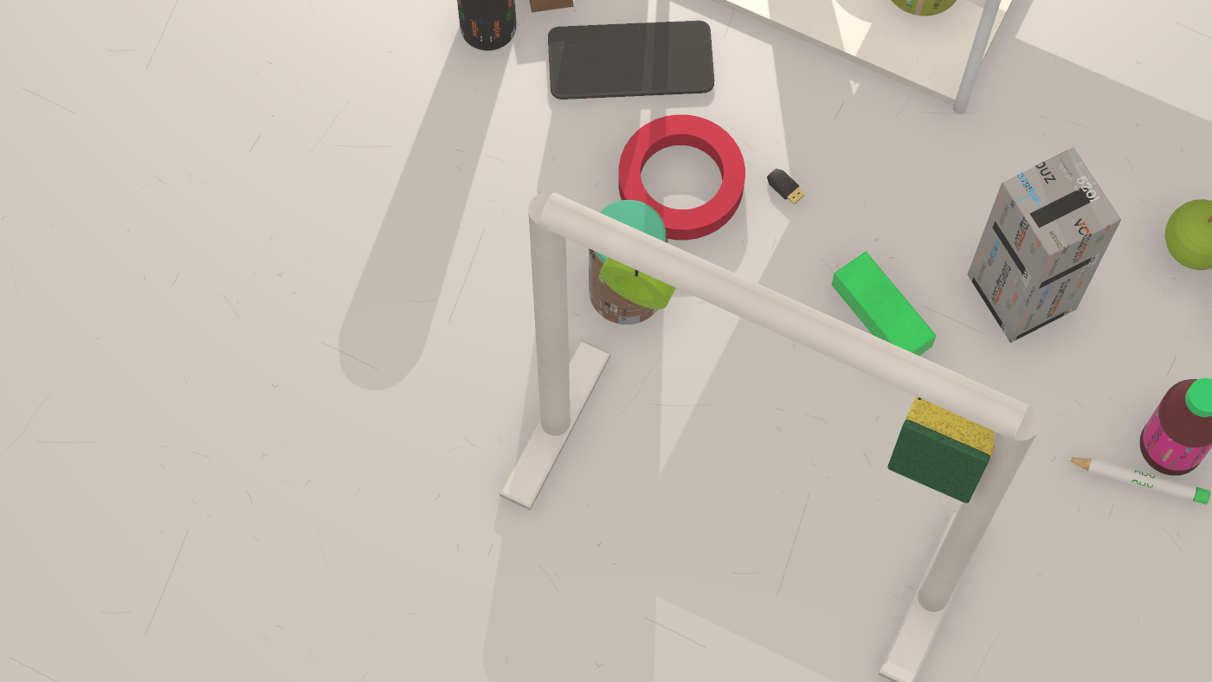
How far away does the sponge at pixel (942, 450) sit from the point where this was shot? No need to be exact.
Roughly 6 ft
What depth would a depth sensor at the camera report for the plug at pixel (784, 185)? No need to be exact.
Roughly 7 ft
What's the camera's distance to the bottle at pixel (1180, 428)? No need to be exact.
Roughly 7 ft
Could you estimate how far the marker at pixel (1143, 479) is from the camera? No need to be exact.
Roughly 7 ft
What distance separates the plug at pixel (784, 185) from the sponge at pixel (942, 450)? No need to be exact.
Roughly 2 ft
Distance from point (567, 93) to the bottle at pixel (1180, 428)? No need to be exact.
Roughly 2 ft
How far is point (273, 414) from me, looking through this camera? No need to be exact.
Roughly 7 ft
